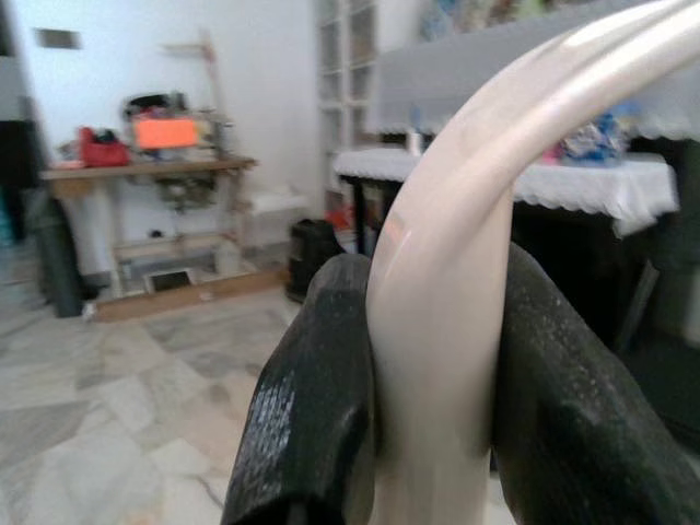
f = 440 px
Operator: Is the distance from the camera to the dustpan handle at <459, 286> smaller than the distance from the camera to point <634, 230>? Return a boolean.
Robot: True
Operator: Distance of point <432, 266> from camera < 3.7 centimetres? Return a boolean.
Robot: False
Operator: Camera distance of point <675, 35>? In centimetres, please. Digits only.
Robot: 8
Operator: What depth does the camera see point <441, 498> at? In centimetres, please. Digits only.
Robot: 8
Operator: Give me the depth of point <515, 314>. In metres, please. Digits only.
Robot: 0.07
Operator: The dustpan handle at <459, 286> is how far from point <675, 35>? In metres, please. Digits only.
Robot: 0.06
